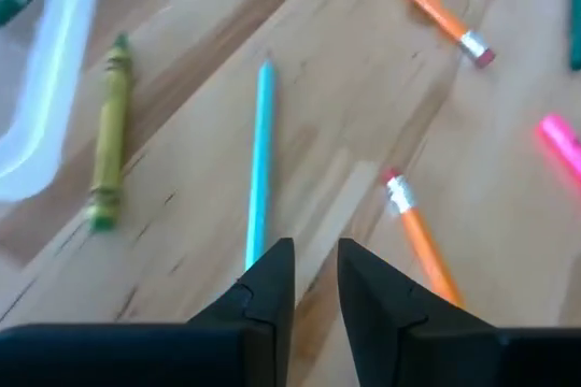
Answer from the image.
Would it be wrong to say the gripper is to the left of the yellow-green crayon in the wrist camera image? Answer in JSON.

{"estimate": "yes"}

If you slide a sheet of paper up over the printed photo from its bottom edge, which of the yellow-green crayon or the orange pencil @ x=434, y=267 gets hidden first? Answer in JSON.

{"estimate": "the orange pencil"}

If the image is covered over from the top downward, is the orange pencil @ x=434, y=267 hidden before the yellow-green crayon? Answer in JSON.

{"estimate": "no"}

Taking x as the pixel column, increasing rightward, which object would argmin over x return: the yellow-green crayon or the teal pencil @ x=257, y=221? Answer in JSON.

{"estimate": "the yellow-green crayon"}

If you walked around to the far side and faced the camera, would the orange pencil @ x=434, y=267 be on your left or right relative to the teal pencil @ x=257, y=221? Answer in JSON.

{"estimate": "left"}

If the image centre were the origin and the x-axis pointed left, would the orange pencil @ x=434, y=267's x value be positive or negative? Answer in JSON.

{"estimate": "negative"}

